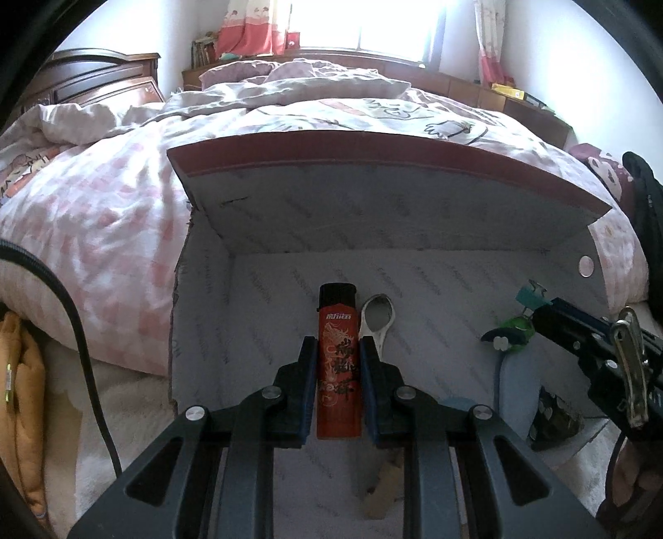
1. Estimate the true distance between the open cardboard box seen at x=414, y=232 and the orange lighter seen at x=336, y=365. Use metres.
About 0.090 m.
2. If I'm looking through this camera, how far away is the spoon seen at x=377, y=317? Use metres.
Around 0.142 m.
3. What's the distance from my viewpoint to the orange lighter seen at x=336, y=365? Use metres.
Estimated at 0.112 m.
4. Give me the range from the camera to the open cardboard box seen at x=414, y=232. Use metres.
The depth is 0.148 m.
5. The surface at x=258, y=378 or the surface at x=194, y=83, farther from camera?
The surface at x=194, y=83 is farther.
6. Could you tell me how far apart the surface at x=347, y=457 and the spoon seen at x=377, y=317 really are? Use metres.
About 0.083 m, straight-line.
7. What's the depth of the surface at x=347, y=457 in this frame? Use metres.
Approximately 0.115 m.
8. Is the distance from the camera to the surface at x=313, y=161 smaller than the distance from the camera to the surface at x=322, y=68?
Yes.
